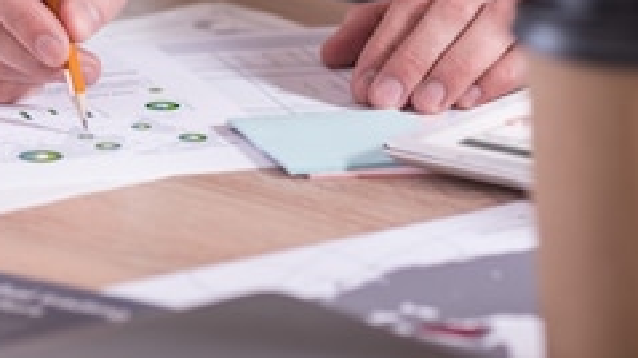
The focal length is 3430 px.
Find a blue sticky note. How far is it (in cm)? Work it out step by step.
Position in the image: (329, 140)
Opposite edges: (241, 134), (420, 124)
Apparent size = sqrt((420 - 241)^2 + (134 - 124)^2) = 179 px
Real size: about 7.7 cm
Distance = focal length * real size / apparent size = 3430 * 7.7 / 179 = 147.5 cm
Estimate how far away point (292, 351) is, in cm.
121.2
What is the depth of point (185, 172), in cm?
144.6
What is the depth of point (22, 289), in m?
1.307
